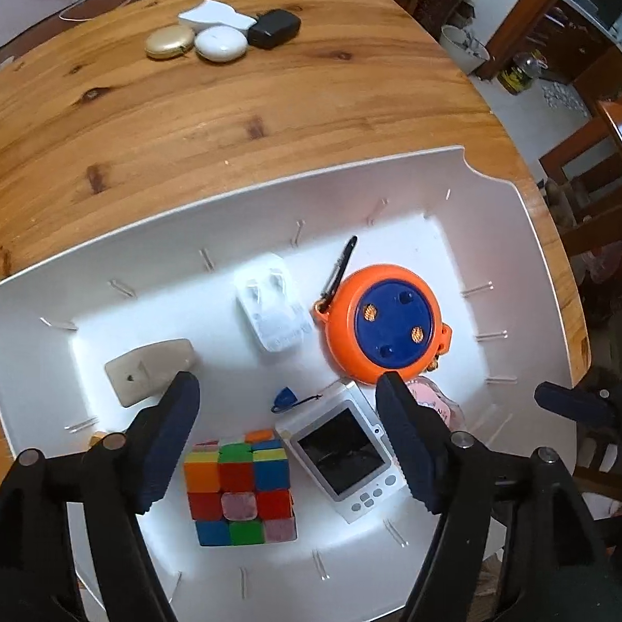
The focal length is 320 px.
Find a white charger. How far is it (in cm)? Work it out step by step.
Pixel: (272, 307)
Edge pixels: (250, 262), (292, 346)
Size in pixels = sqrt((292 - 250)^2 + (346 - 262)^2) = 94 px
Real size: about 6.2 cm
Distance from the camera = focal length * real size / size in pixels = 320 * 6.2 / 94 = 21.1 cm
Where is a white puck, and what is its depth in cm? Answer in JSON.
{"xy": [220, 44], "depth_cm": 22.3}
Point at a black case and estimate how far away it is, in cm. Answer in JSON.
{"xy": [272, 30], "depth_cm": 23.0}
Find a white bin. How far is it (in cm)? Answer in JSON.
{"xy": [25, 292], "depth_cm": 12.6}
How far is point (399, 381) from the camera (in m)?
0.10
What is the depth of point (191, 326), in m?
0.20
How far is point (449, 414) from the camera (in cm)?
19.2
